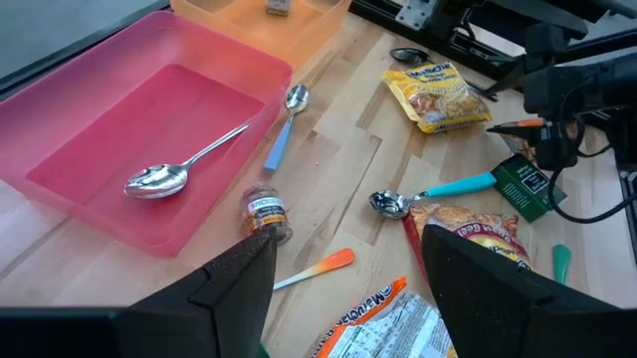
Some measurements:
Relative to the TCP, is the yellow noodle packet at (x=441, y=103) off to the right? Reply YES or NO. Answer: YES
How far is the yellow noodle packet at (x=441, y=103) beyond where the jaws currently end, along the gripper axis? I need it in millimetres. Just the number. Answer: 374
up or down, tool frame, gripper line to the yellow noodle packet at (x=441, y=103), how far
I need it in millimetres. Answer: 4 up
